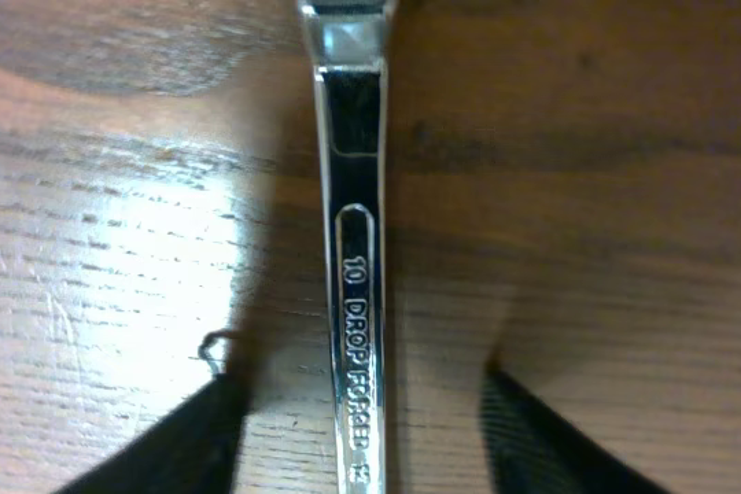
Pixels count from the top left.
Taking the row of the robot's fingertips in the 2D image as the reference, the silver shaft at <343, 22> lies above it.
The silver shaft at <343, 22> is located 7.4 centimetres from the end effector's fingertips.
